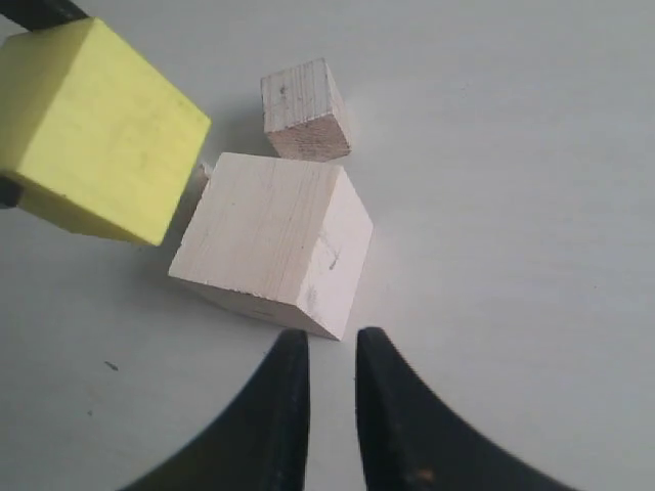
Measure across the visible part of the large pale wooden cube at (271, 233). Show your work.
True span ~ 10.9 cm
Edges: (195, 212), (363, 260)
Apparent span = sqrt((363 - 195)**2 + (260 - 212)**2) = 175 px
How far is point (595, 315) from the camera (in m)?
0.27
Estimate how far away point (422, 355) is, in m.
0.29
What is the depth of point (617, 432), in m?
0.25
